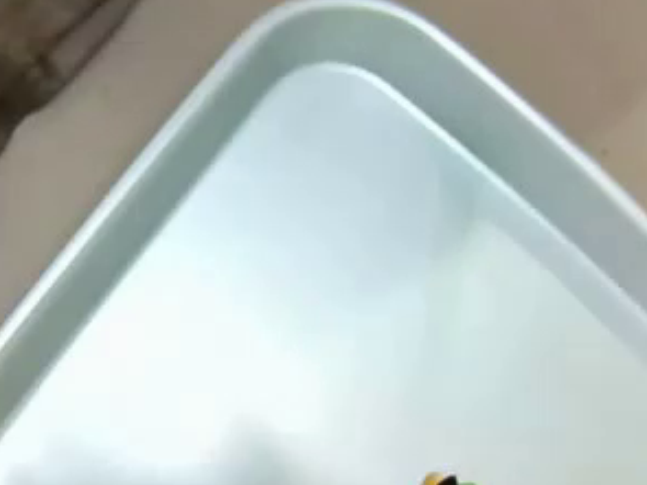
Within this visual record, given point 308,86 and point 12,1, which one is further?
point 308,86

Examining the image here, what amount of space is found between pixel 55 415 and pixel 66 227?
0.197 ft

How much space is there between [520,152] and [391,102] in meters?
0.051

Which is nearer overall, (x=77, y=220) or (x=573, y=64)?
(x=77, y=220)

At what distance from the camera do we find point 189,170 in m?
0.249

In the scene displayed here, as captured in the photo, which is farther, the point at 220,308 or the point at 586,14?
the point at 586,14

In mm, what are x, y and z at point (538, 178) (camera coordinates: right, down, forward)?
(81, -24, 292)

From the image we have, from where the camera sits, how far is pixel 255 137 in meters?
0.268

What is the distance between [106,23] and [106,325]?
10.2 centimetres

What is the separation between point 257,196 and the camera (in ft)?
0.865

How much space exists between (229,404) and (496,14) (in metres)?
0.189

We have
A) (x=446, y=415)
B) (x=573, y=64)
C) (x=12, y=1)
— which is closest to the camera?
(x=12, y=1)

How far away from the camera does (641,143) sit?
32.6 cm

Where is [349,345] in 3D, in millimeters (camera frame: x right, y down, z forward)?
(9, 34, 264)

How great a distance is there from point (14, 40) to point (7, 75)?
0.044ft

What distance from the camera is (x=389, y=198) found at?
28.0cm

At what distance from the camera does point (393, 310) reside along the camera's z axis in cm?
27.2

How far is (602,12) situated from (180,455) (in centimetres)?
25.7

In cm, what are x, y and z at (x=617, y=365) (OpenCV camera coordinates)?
(11.6, 4.6, 29.7)

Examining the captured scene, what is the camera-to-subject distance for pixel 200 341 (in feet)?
0.814

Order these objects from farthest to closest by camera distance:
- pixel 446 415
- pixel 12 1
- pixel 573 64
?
pixel 573 64 > pixel 446 415 > pixel 12 1

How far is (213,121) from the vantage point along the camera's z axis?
249 millimetres

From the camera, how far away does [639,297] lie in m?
0.303
